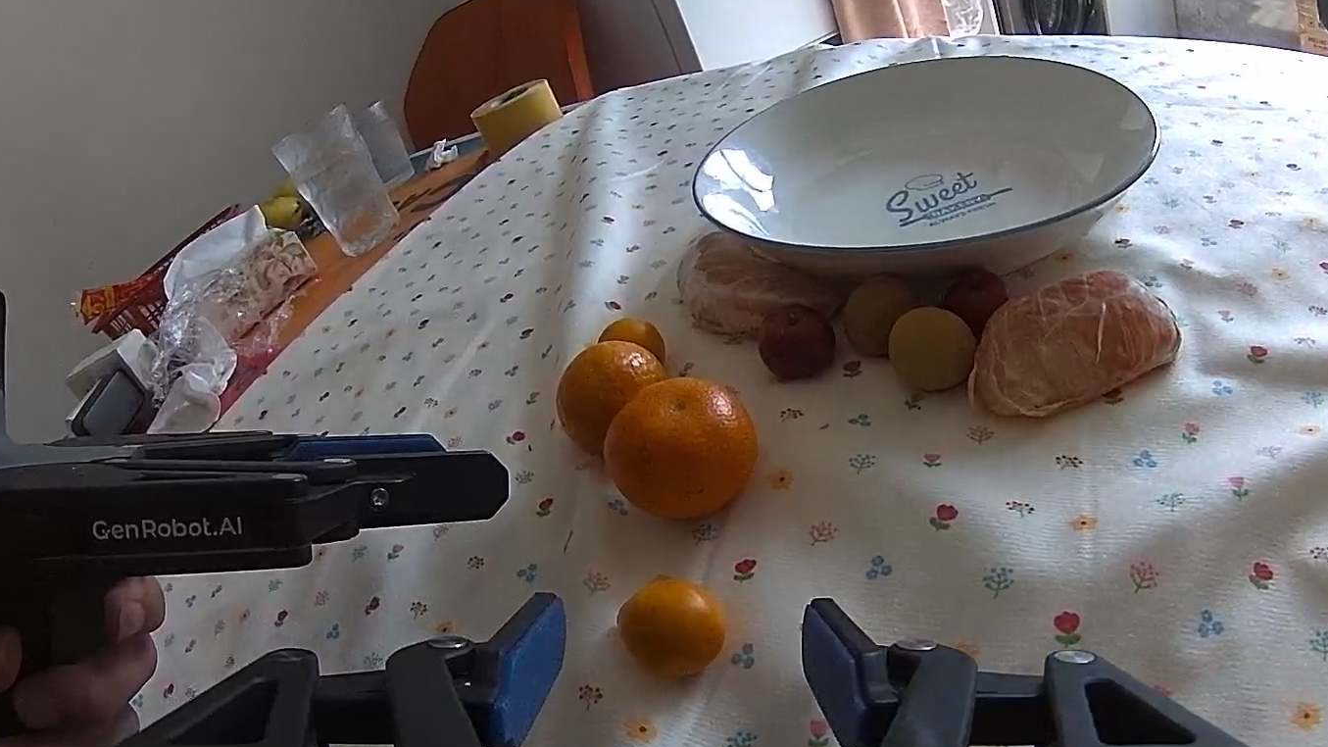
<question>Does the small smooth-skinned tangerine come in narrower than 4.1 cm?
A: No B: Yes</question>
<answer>B</answer>
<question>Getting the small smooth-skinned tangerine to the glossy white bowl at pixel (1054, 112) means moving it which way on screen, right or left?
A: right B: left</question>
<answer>A</answer>
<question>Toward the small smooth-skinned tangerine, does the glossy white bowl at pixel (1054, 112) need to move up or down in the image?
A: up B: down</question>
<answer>B</answer>
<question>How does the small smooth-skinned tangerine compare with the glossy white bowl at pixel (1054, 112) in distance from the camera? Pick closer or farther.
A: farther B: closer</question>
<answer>B</answer>
